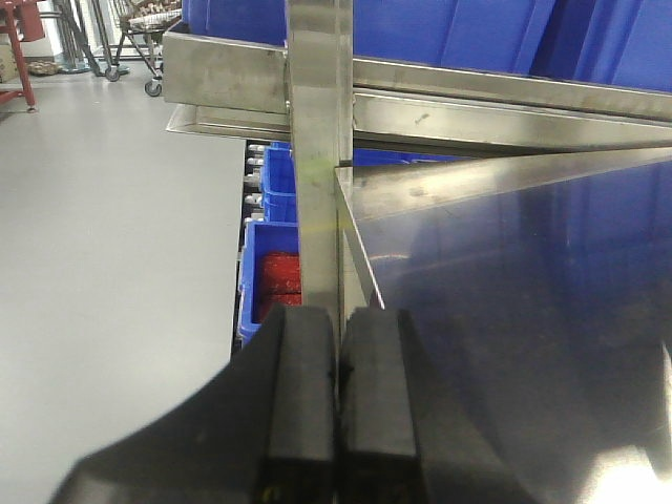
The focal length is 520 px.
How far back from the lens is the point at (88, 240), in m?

1.970

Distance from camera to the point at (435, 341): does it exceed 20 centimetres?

yep

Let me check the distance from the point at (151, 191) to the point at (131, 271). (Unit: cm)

67.7

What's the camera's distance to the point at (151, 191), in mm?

2372

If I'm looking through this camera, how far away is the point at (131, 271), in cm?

178.6

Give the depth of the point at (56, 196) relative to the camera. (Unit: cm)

231.5

